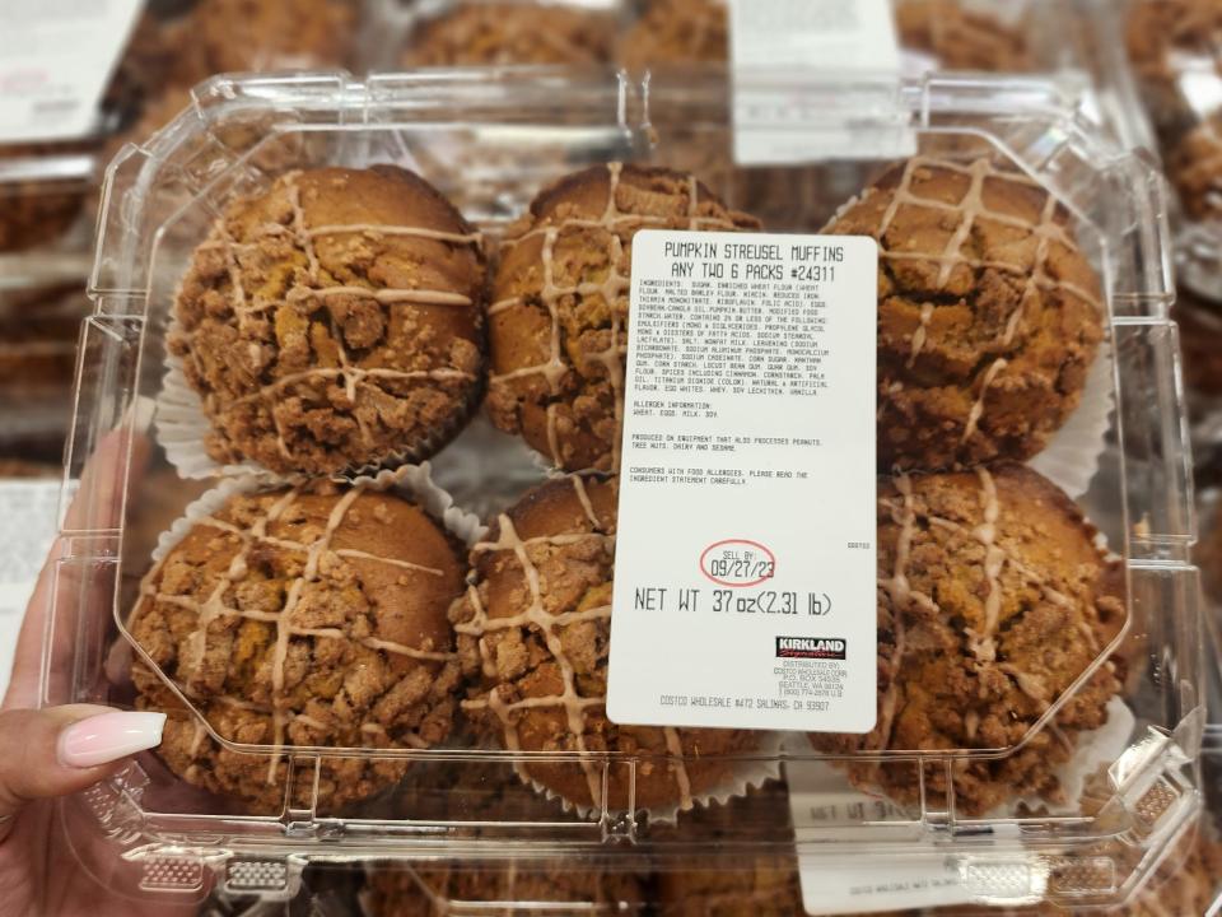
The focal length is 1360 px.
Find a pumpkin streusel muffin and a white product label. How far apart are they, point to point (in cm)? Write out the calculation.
Pumpkin streusel muffin: at (985, 633), depth ≈ 34.8 cm
White product label: at (749, 487), depth ≈ 35.9 cm
Difference in the image plane ≈ 7.0 cm
Depth difference = 35.9 - 34.8 = 1.1 cm
Straight-line distance = √(difference in the image plane² + depth difference²) = √(7.0² + 1.1²) = 7.1 cm
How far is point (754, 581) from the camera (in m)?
0.36
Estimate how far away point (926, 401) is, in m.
0.37
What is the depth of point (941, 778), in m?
0.36
